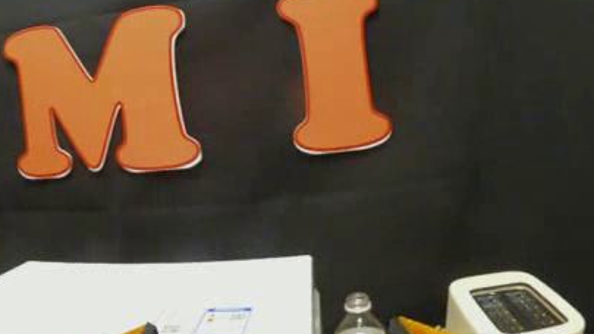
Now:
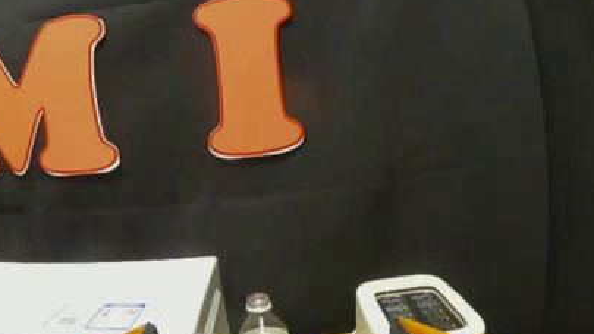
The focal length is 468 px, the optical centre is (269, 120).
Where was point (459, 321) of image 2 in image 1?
[558, 318]
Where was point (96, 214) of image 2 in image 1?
[176, 211]
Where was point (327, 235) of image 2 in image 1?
[417, 231]
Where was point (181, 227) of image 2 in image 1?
[266, 225]
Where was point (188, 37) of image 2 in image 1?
[272, 29]
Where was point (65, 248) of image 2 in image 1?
[141, 246]
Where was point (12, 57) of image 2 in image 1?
[86, 50]
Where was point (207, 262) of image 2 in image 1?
[302, 261]
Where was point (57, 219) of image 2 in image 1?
[135, 216]
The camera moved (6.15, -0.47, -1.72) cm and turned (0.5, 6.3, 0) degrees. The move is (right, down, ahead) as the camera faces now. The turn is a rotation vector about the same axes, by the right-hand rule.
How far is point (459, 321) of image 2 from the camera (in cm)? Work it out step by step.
Match in image 1: (558, 318)
Lens distortion: too large to triangulate
Depth ~ 45.1 cm
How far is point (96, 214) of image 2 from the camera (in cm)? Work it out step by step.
Match in image 1: (176, 211)
Lens distortion: too large to triangulate
Depth ~ 79.3 cm
